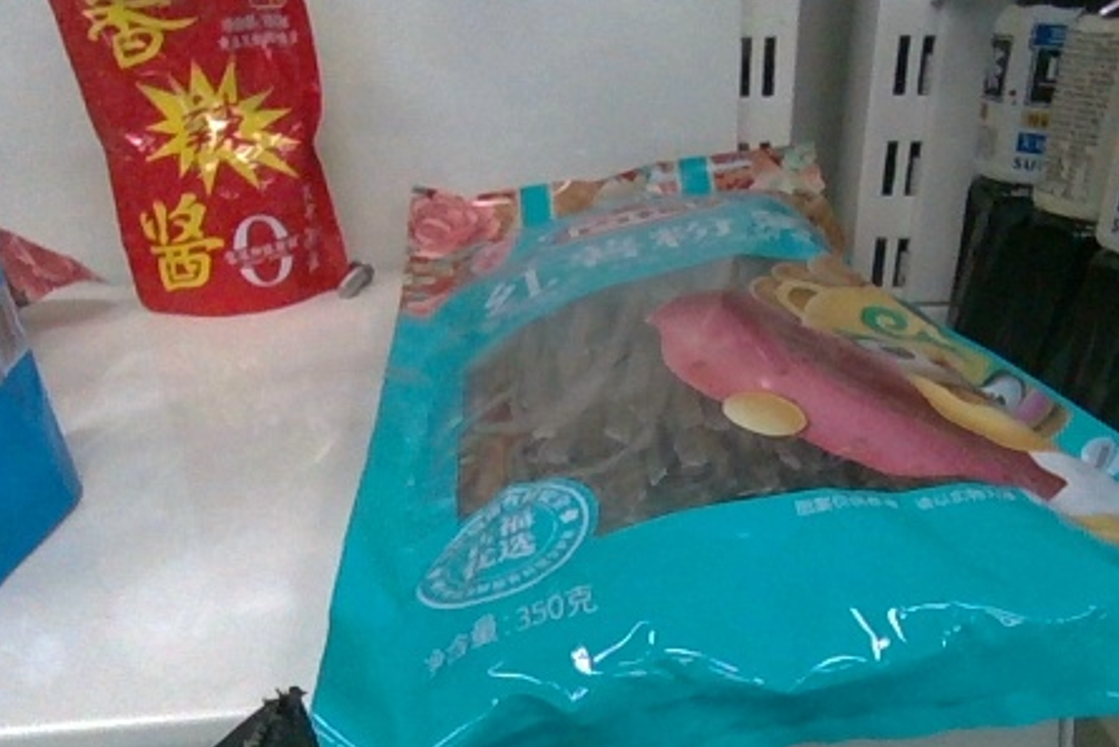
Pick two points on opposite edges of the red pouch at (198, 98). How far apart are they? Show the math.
Actual span ≈ 9.5 cm
Edge pixels: (96, 131), (314, 63)
Span in pixels = √((314 - 96)² + (131 - 63)²) = 228 px
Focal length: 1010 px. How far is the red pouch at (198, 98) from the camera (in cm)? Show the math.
Depth = focal length · actual span / span in pixels = 1010 · 9.5 / 228 = 42.1 cm
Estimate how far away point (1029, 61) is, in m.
0.439
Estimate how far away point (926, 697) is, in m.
0.194
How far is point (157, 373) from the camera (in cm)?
39.6
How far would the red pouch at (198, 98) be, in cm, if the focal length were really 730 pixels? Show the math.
Depth = focal length · actual span / span in pixels = 730 · 9.5 / 228 = 30.4 cm
